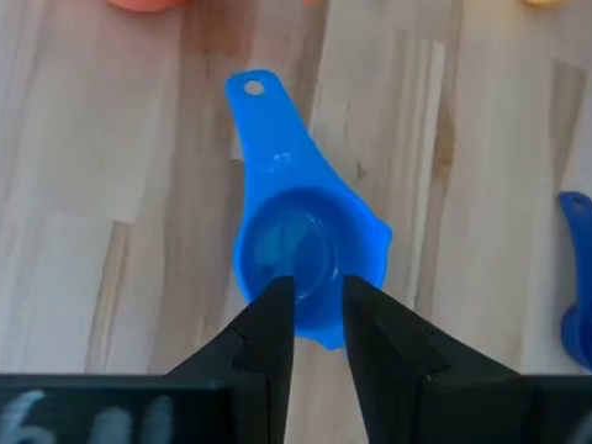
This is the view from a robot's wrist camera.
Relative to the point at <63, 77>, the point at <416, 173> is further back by 5.7 cm.
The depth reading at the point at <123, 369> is 21.0 cm.
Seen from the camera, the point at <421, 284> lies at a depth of 26.5 cm.
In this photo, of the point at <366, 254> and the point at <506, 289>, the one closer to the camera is the point at <366, 254>.
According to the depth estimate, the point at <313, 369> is 24.0 cm from the camera.
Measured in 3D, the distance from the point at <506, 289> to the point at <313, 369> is 15.0 cm.
